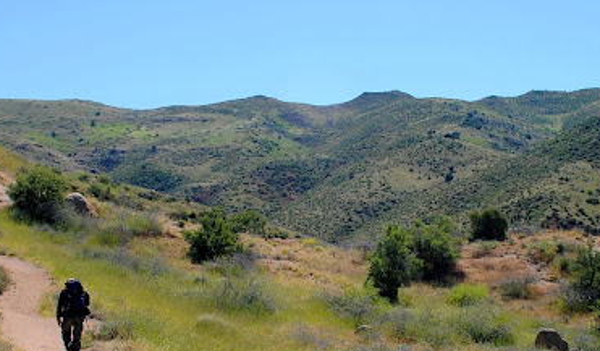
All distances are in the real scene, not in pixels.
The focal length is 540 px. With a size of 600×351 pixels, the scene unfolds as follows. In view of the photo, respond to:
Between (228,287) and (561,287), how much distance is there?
54.5 feet

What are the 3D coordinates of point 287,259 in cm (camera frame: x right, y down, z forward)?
(-63, 487, 3133)

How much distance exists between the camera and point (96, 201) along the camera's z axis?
3607 cm

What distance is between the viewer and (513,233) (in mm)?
38254

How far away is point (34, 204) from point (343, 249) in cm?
1921

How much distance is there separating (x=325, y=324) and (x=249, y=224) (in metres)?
19.3

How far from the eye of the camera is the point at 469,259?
32858mm

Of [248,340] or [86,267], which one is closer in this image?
[248,340]

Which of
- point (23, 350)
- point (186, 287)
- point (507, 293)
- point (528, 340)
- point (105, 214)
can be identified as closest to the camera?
point (23, 350)

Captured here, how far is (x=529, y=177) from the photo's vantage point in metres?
70.8

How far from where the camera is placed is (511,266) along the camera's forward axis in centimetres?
3049

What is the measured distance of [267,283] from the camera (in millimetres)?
23695

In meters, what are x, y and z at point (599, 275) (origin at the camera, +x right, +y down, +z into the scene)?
(14.11, 4.75, 23.79)

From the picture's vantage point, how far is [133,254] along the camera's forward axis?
2530 cm

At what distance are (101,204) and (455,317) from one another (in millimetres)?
23994

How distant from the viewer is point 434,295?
27883 mm

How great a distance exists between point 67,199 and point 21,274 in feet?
43.6

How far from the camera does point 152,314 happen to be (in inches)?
632

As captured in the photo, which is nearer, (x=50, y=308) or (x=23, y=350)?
(x=23, y=350)

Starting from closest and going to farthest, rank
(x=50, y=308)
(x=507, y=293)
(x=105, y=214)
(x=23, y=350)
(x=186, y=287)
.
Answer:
(x=23, y=350), (x=50, y=308), (x=186, y=287), (x=507, y=293), (x=105, y=214)

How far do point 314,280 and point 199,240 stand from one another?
6.30 meters

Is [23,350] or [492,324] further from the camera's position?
[492,324]

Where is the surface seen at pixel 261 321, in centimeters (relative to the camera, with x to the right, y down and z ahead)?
(-128, 512, 1917)
